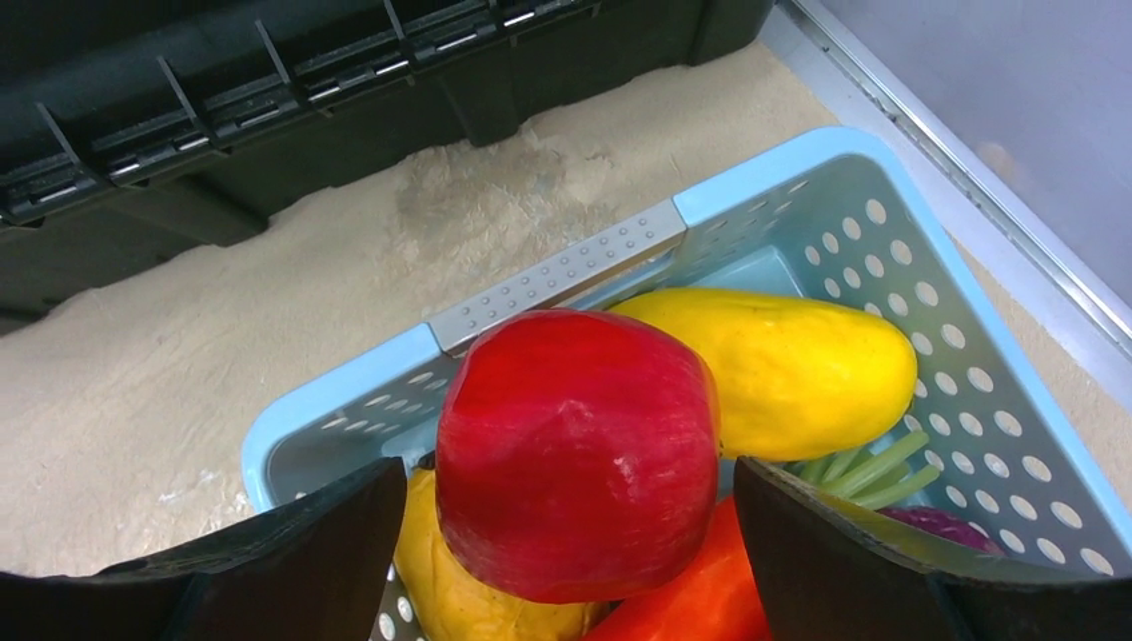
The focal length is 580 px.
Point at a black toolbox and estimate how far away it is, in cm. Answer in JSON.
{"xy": [194, 110], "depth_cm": 14.2}
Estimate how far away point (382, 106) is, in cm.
19.8
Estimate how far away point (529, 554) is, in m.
0.127
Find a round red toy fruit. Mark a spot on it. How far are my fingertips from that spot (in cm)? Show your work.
Where the fingertips would meet: at (566, 471), depth ≈ 14.6 cm
Round red toy fruit: at (580, 417), depth ≈ 12.3 cm
Forward = object depth - fingertip depth = 12.3 - 14.6 = -2.3 cm
Right of the fingertips ≈ 0.3 cm
Down from the fingertips ≈ -1.7 cm
Distance = √(forward² + right² + down²) = √((-2.3)² + 0.3² + (-1.7)²) = 2.9 cm
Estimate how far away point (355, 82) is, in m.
0.151
